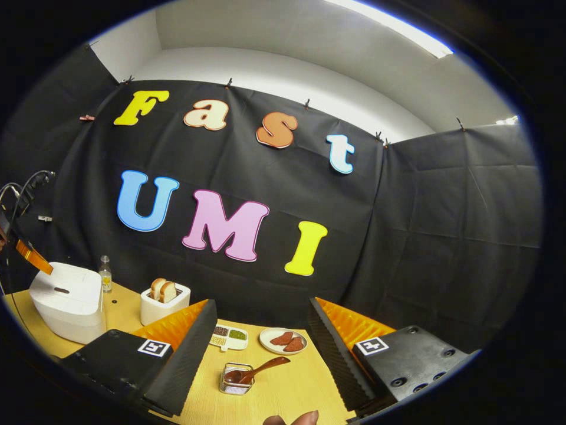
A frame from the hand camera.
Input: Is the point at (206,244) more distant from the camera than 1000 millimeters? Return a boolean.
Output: False
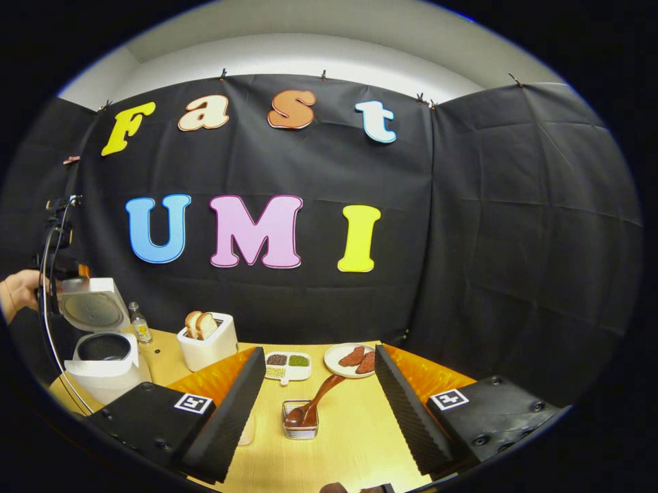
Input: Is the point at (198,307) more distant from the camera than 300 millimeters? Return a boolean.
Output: True
